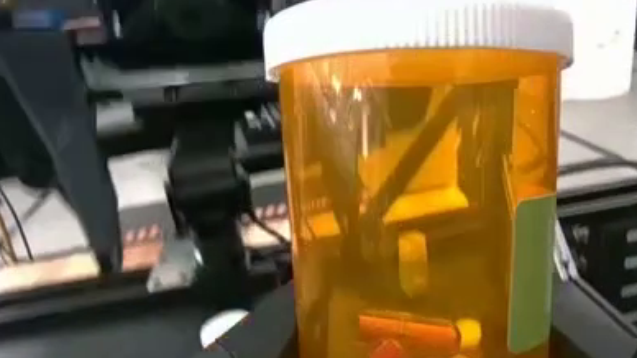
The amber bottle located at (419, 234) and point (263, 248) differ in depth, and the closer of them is the amber bottle located at (419, 234).
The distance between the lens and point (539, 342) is 7.4 cm.
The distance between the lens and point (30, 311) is 61.7 cm.
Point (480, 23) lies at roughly 6.5 cm from the camera.
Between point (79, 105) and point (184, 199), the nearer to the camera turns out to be point (79, 105).
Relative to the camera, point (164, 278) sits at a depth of 62.6 cm.
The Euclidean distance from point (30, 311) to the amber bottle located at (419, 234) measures 65.7 cm.
